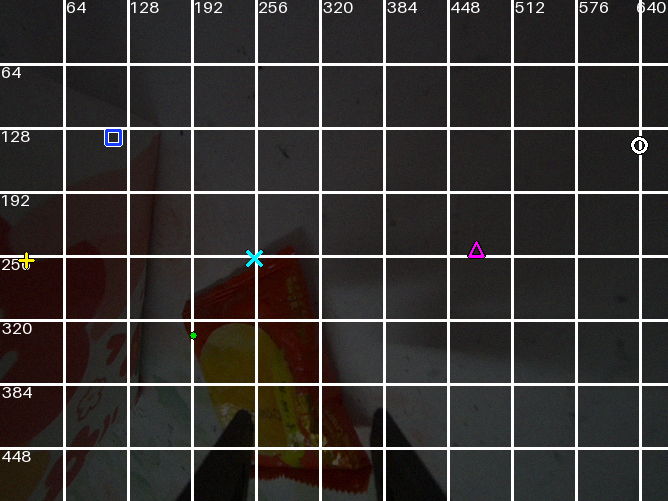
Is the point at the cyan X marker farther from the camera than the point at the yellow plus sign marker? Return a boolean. true
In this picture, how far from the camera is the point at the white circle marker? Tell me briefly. 0.078 m.
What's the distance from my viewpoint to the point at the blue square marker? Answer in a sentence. That's 0.117 m.
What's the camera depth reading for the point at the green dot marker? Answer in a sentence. That's 0.143 m.
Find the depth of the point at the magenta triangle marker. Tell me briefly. About 0.096 m from the camera.
